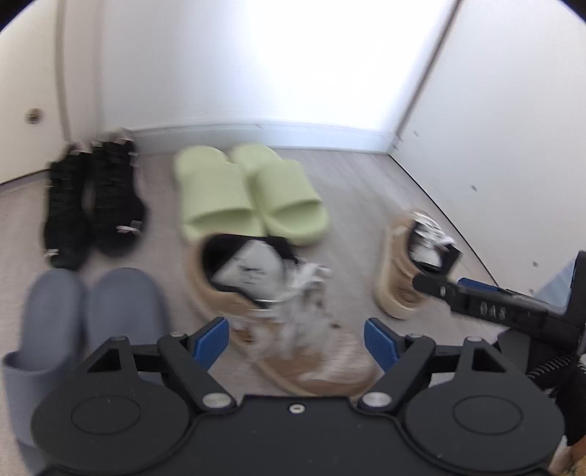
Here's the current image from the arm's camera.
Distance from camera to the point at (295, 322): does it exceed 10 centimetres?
Yep
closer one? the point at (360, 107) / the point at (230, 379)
The point at (230, 379) is nearer the lens.
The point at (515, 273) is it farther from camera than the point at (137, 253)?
Yep
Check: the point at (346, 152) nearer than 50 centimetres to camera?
Nope
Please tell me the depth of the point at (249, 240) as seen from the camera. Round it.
Maybe 27 centimetres.
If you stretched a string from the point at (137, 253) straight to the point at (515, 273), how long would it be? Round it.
Around 63 centimetres, point to point.
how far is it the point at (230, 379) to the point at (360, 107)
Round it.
Approximately 64 centimetres.
